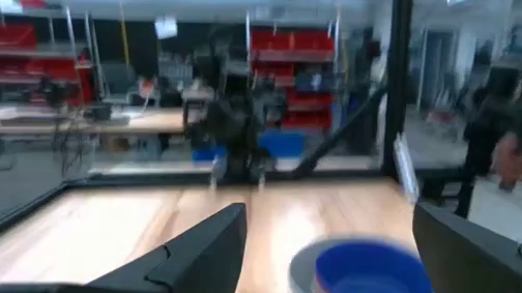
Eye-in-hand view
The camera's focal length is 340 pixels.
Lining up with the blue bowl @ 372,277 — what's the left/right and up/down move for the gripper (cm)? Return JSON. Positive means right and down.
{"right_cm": 7.0, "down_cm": 20.3}
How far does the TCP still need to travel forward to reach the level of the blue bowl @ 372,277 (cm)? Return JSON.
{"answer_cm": 22.3}
